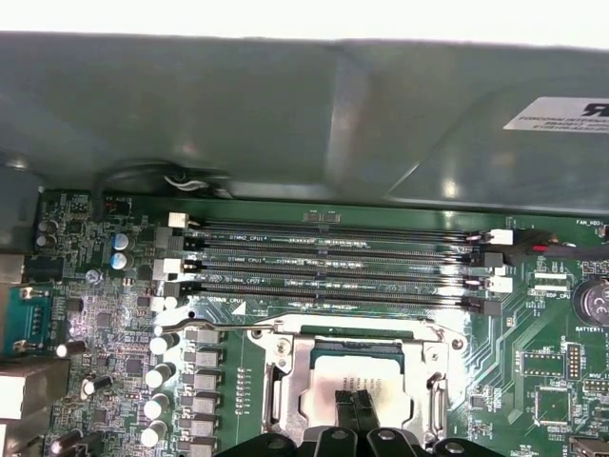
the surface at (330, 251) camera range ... 17.9 centimeters.
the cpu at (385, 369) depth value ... 16.8 centimeters.
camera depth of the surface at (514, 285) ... 17.8 centimeters.
